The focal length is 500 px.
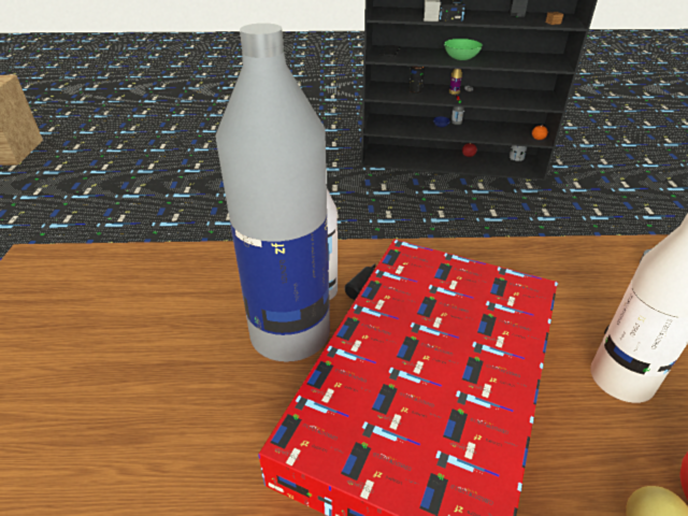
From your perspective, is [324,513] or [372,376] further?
[372,376]

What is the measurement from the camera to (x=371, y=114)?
2.590 meters

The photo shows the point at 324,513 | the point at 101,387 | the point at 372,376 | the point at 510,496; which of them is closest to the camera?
the point at 510,496

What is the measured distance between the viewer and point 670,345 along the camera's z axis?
424 millimetres

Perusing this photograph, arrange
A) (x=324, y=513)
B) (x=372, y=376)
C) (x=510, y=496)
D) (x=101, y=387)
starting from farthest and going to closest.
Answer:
(x=101, y=387) → (x=372, y=376) → (x=324, y=513) → (x=510, y=496)

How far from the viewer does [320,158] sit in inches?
15.67

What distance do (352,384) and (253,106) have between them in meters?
0.241

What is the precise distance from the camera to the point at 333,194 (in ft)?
7.593

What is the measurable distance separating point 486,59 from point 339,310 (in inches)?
78.91

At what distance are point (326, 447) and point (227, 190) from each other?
219 mm

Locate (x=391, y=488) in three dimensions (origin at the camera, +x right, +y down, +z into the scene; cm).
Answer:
(3.4, 16.6, 35.8)

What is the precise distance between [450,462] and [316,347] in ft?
0.628

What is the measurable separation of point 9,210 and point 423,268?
2.294 m

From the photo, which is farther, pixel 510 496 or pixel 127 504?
pixel 127 504

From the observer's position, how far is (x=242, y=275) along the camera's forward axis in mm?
464

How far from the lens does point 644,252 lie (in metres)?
0.636

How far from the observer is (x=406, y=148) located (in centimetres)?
265.7

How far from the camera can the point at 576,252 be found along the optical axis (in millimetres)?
657

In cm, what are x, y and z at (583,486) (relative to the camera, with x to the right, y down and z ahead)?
(19.8, 18.9, 41.1)

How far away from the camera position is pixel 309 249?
43.5 centimetres

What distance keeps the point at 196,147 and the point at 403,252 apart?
2.357m

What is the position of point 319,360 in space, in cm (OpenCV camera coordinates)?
(-2.2, 9.3, 44.9)
